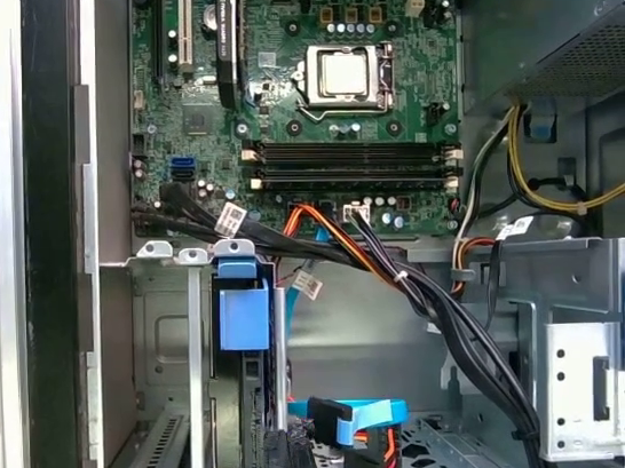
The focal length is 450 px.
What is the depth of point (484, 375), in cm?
23.5
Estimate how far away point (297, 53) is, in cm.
33.7
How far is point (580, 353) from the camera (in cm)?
19.7
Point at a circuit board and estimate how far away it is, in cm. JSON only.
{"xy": [182, 120], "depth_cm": 33.3}
